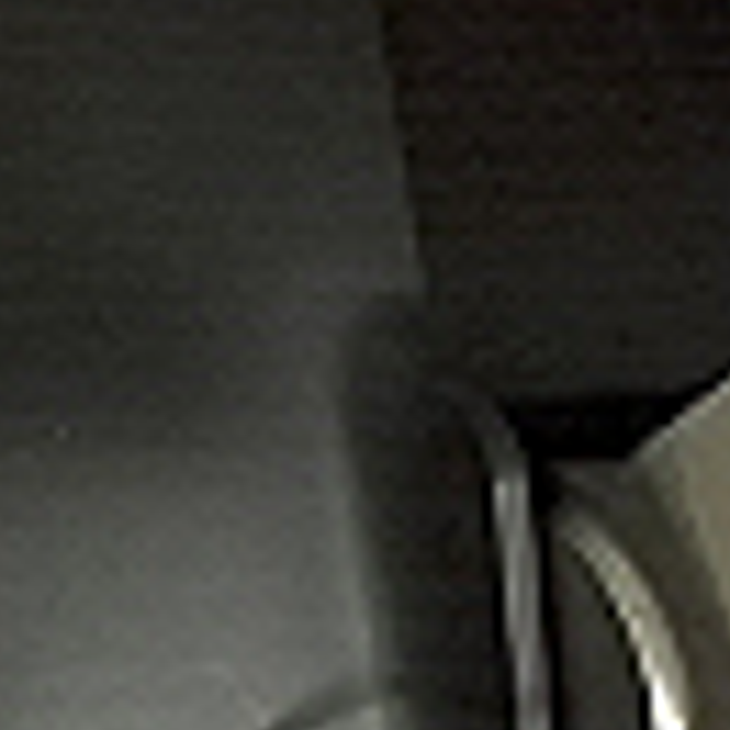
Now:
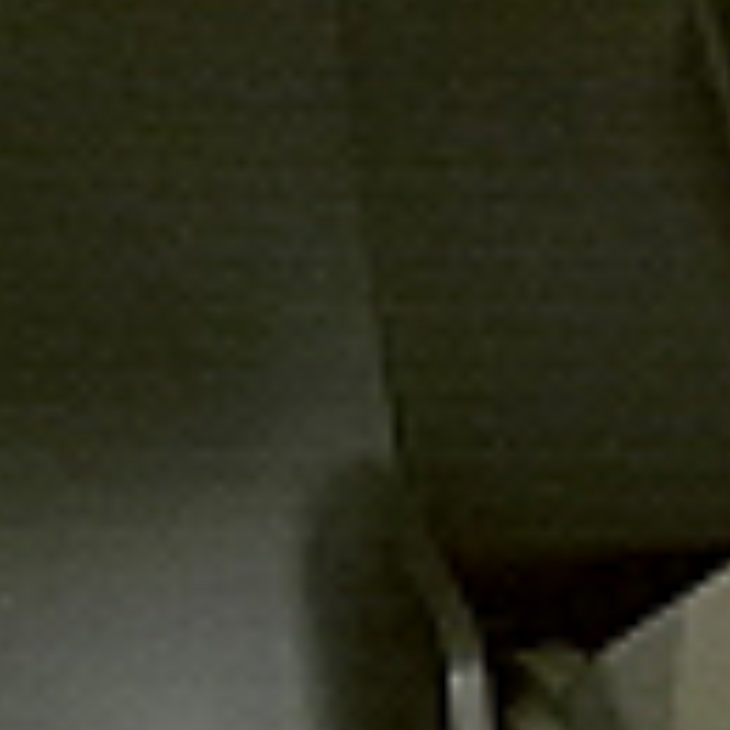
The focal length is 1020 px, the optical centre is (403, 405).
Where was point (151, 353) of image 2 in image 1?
[187, 190]
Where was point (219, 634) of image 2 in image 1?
[263, 451]
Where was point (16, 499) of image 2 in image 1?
[68, 328]
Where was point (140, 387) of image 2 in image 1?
[178, 222]
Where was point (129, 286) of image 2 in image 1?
[162, 126]
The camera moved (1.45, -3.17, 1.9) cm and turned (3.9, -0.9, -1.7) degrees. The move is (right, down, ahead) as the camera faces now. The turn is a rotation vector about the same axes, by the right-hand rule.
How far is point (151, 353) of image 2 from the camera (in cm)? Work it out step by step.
In image 1: (187, 190)
Lens distortion: small
Without the rotation = (187, 190) rotated by (-3.9, 0.9, 1.7) degrees = (212, 256)
Shift in y = 256 - 353 = -97 px
Pixels from centre = 256 - 405 = -149 px
Depth = (focal length * move down - pixels from centre * move ahead) / shift = (1020 * (-3.17) - (-149) * 1.9) / (-97) = (-3233.4 - (-283.1)) / (-97) = -2950.3 / (-97) = 30.4 cm
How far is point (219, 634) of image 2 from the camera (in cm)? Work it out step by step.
In image 1: (263, 451)
Lens distortion: small
Without the rotation = (263, 451) rotated by (-3.9, 0.9, 1.7) degrees = (276, 517)
Shift in y = 517 - 634 = -117 px
Pixels from centre = 517 - 405 = 112 px
Depth = (focal length * move down - pixels from centre * move ahead) / shift = (1020 * (-3.17) - 112 * 1.9) / (-117) = (-3233.4 - 212.8) / (-117) = -3446.2 / (-117) = 29.5 cm
